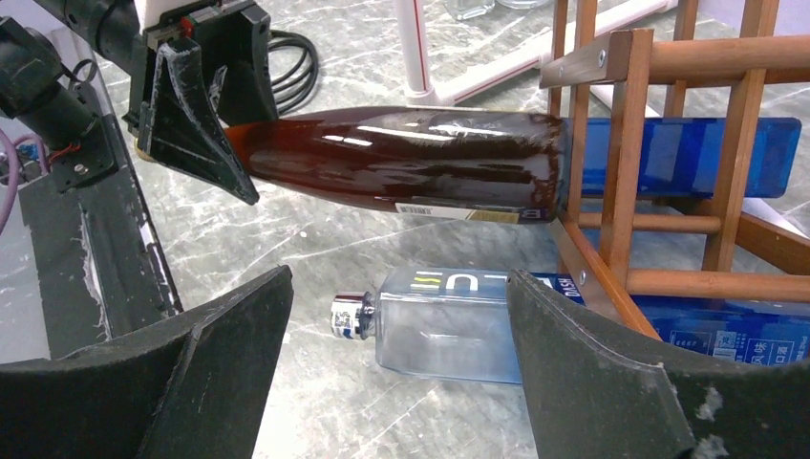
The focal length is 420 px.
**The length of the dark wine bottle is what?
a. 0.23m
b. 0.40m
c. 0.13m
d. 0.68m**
a.

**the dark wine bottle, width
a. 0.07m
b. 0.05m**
a.

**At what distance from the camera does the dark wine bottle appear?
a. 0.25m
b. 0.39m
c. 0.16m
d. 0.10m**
a.

